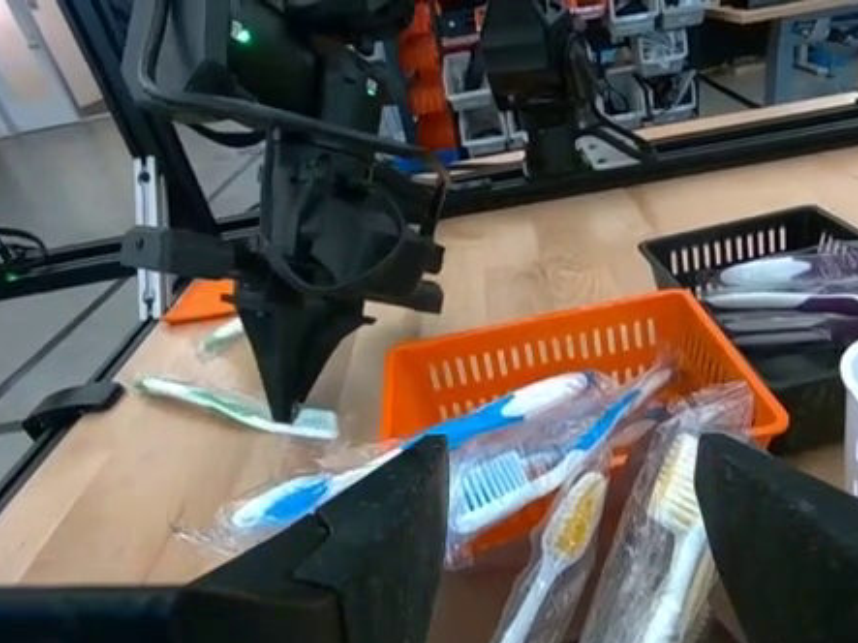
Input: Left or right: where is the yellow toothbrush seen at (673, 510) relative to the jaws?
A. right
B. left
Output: A
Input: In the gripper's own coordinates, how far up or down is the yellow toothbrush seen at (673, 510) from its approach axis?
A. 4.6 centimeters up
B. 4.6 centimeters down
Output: B
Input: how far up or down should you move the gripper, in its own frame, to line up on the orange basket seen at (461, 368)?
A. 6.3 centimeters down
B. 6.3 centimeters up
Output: A
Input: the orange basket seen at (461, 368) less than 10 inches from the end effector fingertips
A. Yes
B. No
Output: A
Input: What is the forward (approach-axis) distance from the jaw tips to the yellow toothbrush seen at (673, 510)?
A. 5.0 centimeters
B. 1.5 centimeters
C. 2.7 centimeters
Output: A
